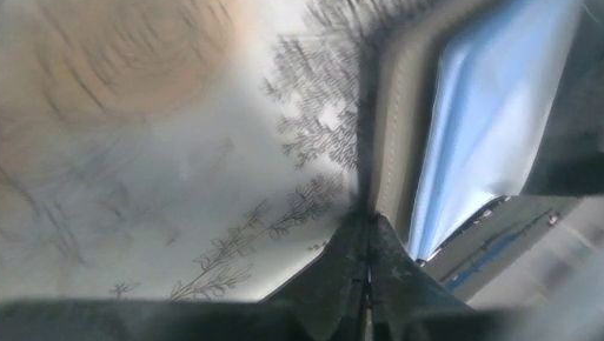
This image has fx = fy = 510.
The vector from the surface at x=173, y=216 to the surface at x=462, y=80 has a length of 7 cm.
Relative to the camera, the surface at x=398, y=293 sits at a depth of 8 cm.
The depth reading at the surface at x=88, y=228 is 9 cm.
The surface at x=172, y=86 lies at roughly 8 cm from the camera.
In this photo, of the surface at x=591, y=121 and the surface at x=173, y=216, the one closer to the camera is the surface at x=173, y=216.
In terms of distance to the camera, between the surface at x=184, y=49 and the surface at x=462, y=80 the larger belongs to the surface at x=462, y=80.
